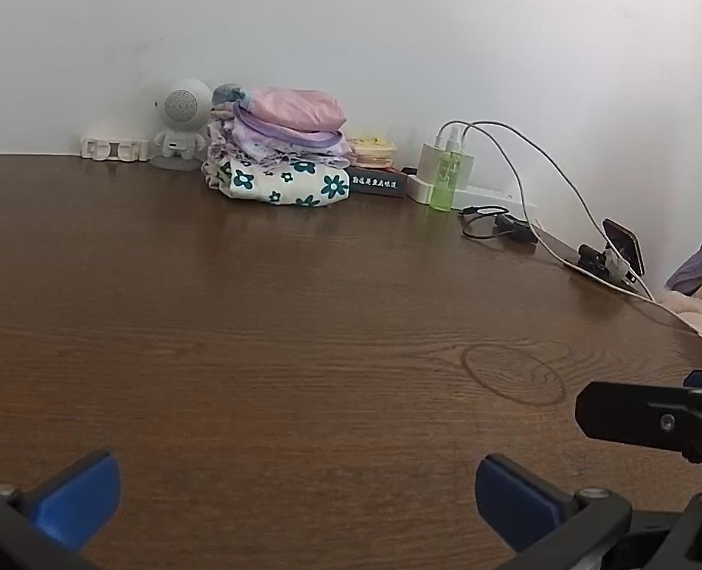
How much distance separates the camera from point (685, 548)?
The depth of point (685, 548) is 0.068 metres.

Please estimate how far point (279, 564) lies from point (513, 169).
Between point (279, 564) and point (513, 169), the distance is 0.907 metres.

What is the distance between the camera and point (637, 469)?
The camera depth at point (637, 469) is 0.280 metres.

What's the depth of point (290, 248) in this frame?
Relative to the camera, point (290, 248) sits at a depth of 0.499 metres.

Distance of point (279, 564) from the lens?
Point (279, 564) lies at roughly 0.180 metres from the camera.

